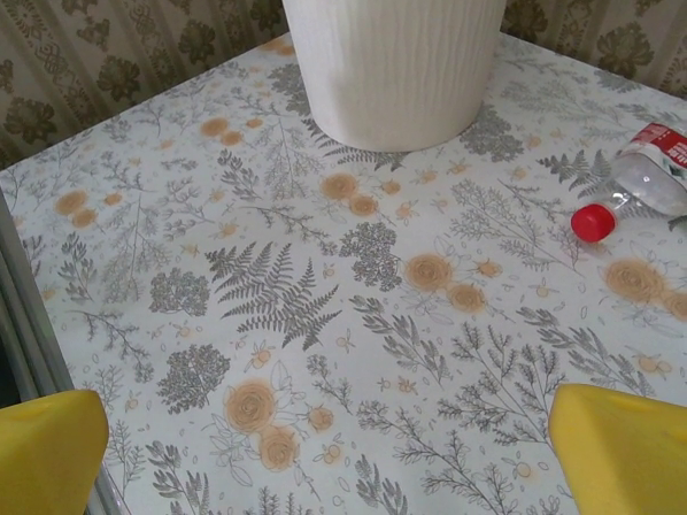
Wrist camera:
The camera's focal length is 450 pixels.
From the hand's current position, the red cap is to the right.
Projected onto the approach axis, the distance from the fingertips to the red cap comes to 28 cm.
